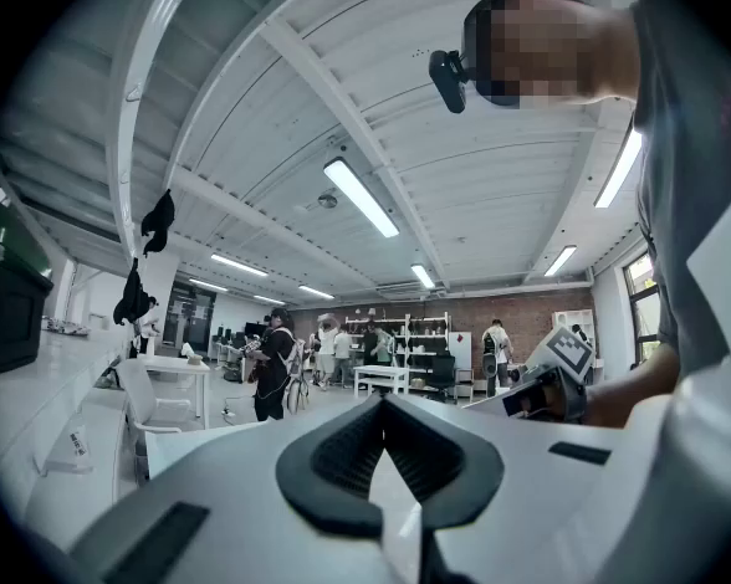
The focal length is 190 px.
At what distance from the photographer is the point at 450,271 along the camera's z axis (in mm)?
4136

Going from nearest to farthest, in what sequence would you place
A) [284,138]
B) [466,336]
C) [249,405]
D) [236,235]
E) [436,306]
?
[284,138], [249,405], [236,235], [466,336], [436,306]

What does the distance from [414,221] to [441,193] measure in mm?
486

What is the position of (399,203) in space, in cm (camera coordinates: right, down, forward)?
(37.5, -100.6, 198.4)

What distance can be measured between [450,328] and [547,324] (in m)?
2.485

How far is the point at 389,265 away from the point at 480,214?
7.321ft

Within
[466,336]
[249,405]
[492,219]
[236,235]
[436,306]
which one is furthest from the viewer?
[436,306]

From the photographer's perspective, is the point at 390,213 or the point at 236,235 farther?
the point at 236,235

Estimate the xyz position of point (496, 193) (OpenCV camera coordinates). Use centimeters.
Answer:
(153.8, -120.0, 179.6)

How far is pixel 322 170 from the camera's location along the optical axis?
6.053ft

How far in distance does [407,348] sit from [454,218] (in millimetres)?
3249

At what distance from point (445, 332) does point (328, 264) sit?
10.071ft

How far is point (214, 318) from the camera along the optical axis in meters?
4.846

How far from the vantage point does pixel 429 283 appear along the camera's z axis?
3.812m

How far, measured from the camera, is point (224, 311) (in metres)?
5.109

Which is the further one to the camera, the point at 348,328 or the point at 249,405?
the point at 348,328

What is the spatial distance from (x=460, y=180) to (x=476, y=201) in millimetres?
440

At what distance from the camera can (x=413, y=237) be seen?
9.814 ft

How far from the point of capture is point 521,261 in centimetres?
321.7

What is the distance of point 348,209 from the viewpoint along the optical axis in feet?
8.084

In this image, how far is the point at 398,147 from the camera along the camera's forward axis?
4.920 feet

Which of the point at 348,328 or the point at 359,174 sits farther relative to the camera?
the point at 348,328

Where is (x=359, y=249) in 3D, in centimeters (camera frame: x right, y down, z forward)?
(-11.0, -82.1, 354.4)
